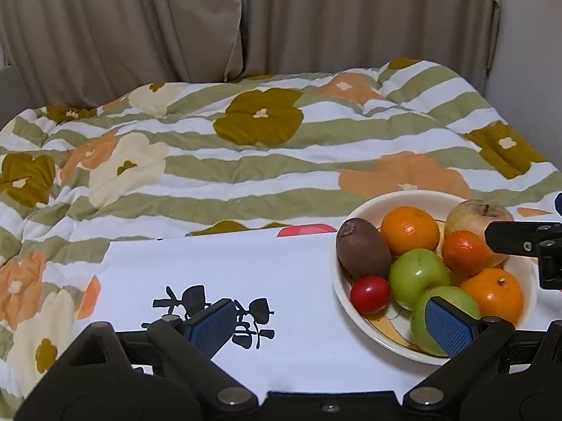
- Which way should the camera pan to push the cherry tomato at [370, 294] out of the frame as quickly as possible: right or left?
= left
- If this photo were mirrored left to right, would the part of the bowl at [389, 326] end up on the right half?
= no
